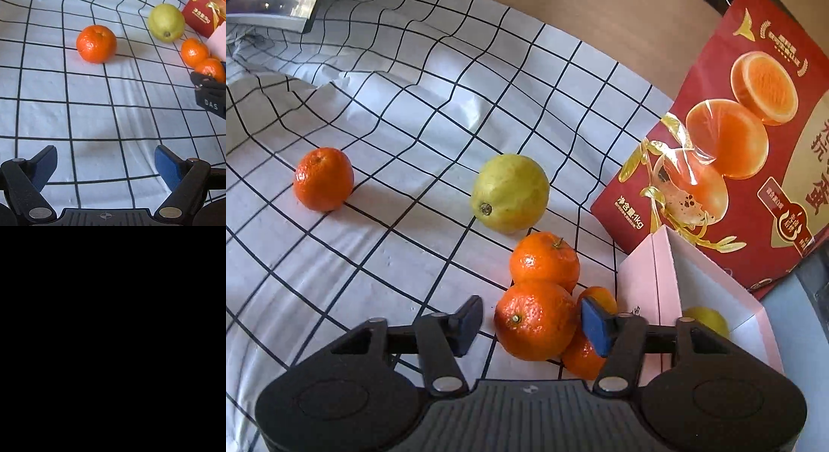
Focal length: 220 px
(1) Distance of the surface at <28, 41> from the lens? Answer in inches.
Solution: 9.0
(2) I'd like the distance from the camera to the lemon at <165, 22>. Answer in inches.
Solution: 11.6
(3) Tell me the distance from the camera to the lone orange at <96, 44>. Answer in inches.
Solution: 8.8
